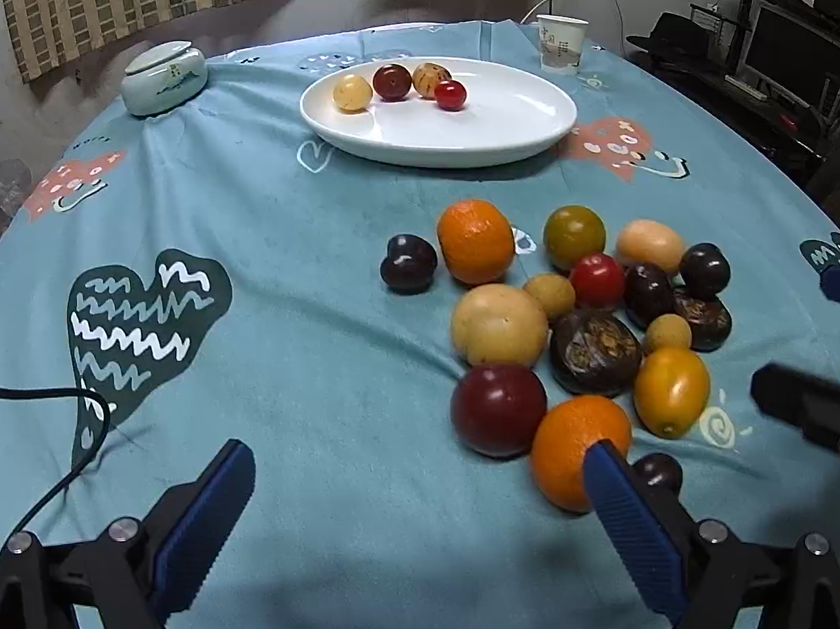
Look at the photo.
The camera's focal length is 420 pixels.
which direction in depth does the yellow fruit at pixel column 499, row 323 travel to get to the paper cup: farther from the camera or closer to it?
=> Farther
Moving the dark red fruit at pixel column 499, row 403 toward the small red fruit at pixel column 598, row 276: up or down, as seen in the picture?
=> Up
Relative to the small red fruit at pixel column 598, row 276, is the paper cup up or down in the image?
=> Up
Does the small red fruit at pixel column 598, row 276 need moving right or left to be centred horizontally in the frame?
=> Left
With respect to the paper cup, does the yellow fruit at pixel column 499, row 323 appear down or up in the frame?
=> Down
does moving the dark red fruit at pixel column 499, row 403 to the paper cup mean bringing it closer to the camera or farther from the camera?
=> Farther
